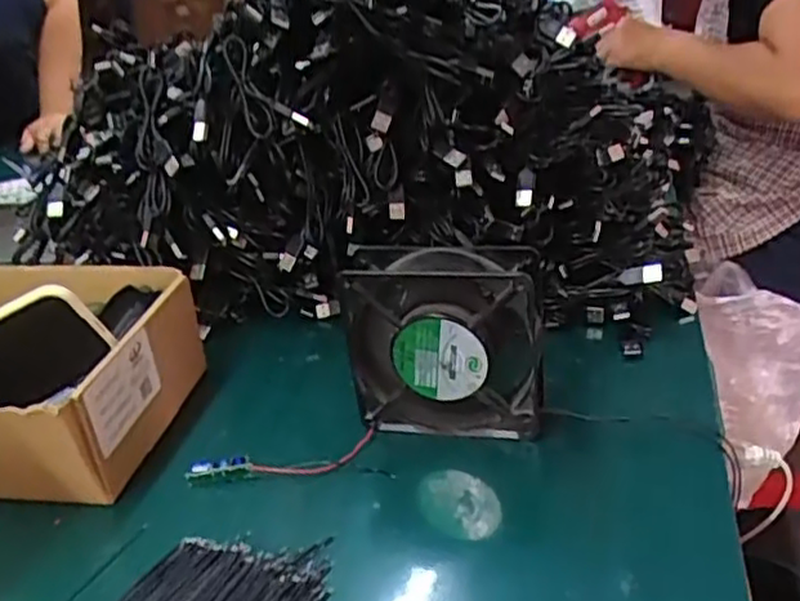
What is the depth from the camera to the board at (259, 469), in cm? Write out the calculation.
Edge pixels: (187, 479), (373, 437)
Real size across the line of sight ≈ 12.3 cm
Size in pixels = √((373 - 187)² + (479 - 437)²) = 191 px
Focal length ≈ 740 px
Depth = focal length · real size / size in pixels = 740 · 12.3 / 191 = 47.7 cm
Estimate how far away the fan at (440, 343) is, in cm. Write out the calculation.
Edge pixels: (346, 339), (542, 339)
Real size across the line of sight ≈ 12.7 cm
Size in pixels = 542 - 346 = 196 px
Depth = focal length · real size / size in pixels = 740 · 12.7 / 196 = 47.9 cm
